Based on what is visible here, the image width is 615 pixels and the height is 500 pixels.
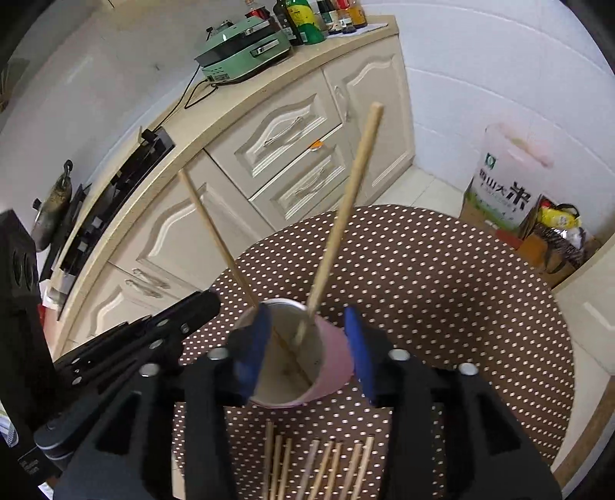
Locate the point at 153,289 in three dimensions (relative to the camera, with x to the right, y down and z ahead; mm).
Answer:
(-470, 123, 616)

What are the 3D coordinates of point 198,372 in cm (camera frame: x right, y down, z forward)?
(-3.5, 4.1, 6.5)

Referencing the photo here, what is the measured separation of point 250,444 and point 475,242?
35.9cm

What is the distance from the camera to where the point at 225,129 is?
0.49m

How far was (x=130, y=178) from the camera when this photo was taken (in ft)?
1.80

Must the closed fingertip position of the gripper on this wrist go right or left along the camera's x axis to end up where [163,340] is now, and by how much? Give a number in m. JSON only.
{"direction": "left", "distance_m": 0.063}

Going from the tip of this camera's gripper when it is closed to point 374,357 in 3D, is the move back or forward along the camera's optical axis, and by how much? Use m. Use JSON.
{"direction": "back", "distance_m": 0.053}

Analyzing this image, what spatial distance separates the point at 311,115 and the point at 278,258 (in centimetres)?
49.9

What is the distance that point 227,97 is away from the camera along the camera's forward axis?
53.5 centimetres

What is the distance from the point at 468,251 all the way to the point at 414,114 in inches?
35.33

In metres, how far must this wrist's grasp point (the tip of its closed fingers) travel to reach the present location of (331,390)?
0.11

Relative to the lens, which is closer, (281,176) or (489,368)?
(489,368)

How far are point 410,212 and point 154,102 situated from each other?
103.4cm

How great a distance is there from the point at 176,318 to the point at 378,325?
7.50 inches

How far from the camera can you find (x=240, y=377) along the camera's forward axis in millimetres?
71

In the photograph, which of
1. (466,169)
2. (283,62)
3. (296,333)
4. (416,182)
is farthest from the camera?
(416,182)

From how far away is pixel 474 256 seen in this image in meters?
0.22

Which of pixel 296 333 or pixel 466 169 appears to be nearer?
pixel 296 333

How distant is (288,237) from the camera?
0.33 metres

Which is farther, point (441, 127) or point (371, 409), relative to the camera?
point (441, 127)

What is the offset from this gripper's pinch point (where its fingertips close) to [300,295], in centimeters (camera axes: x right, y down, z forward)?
(-0.8, 1.8, 15.1)

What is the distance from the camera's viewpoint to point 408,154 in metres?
1.01

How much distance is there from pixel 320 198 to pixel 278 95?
1.351 ft

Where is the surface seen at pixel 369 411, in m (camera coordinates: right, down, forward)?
(0.064, 0.161, 0.190)

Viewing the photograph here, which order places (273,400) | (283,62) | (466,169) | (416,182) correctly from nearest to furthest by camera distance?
1. (273,400)
2. (283,62)
3. (466,169)
4. (416,182)

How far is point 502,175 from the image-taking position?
52.3cm

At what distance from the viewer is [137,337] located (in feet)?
0.38
